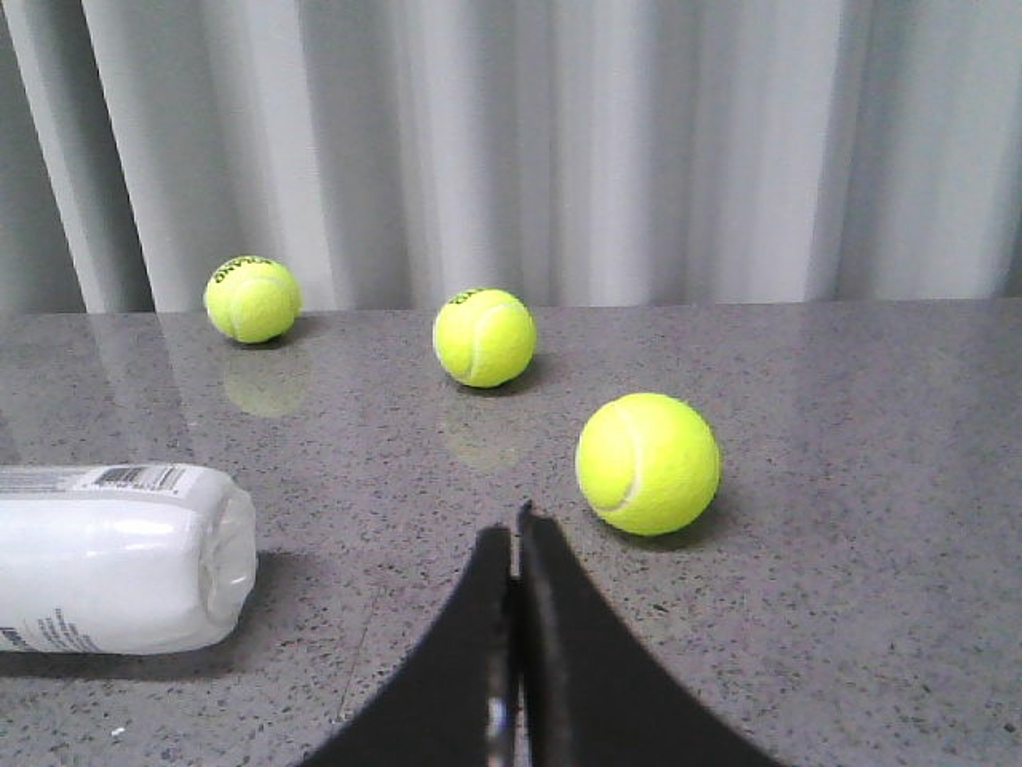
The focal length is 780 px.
Prompt: Sweeping across the image from its right edge, which of the yellow ball seen at (253, 296) or the tennis ball seen at (647, 456) would the gripper draw level with first?
Response: The tennis ball.

Prompt: Is the yellow ball seen at (253, 296) closer to the image's left edge than to its right edge?
Response: Yes.

